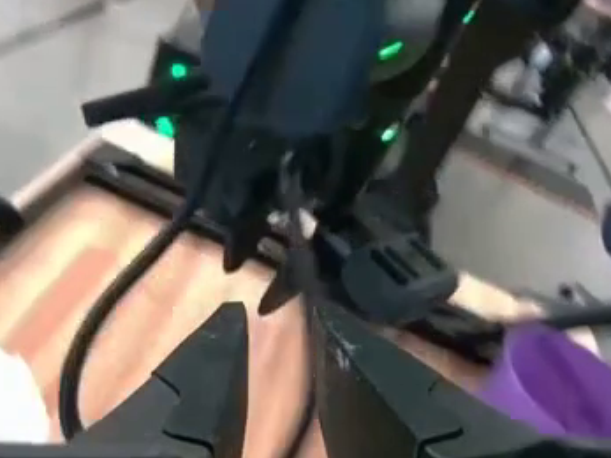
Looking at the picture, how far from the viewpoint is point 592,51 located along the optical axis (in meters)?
1.63

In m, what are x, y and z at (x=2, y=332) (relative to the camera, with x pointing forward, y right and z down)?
(0.482, -0.273, 0.093)

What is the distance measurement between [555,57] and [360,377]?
1.66 meters

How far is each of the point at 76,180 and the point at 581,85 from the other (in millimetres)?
1491

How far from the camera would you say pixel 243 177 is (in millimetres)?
229

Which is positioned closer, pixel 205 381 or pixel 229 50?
pixel 205 381

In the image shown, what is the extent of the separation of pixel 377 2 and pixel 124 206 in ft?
1.87

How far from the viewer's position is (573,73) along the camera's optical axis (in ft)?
5.34

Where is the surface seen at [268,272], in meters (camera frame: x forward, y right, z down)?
(0.701, -0.048, 0.053)

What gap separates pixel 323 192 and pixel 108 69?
2982 mm

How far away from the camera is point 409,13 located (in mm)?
190

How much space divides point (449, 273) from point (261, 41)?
0.498 ft

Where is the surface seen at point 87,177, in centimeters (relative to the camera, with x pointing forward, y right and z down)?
(68.8, -27.5, -6.5)

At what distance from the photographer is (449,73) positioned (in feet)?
1.64

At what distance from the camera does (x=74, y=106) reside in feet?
8.29

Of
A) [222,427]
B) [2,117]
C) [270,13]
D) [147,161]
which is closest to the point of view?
[222,427]

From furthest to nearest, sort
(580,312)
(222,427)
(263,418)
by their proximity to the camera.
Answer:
1. (580,312)
2. (263,418)
3. (222,427)

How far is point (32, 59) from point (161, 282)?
2588mm

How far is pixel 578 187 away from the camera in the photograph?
373.3cm

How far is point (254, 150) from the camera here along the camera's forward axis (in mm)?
221

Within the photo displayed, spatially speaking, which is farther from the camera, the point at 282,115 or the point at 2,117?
the point at 2,117

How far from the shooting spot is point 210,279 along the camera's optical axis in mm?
649

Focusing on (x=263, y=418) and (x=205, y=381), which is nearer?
(x=205, y=381)
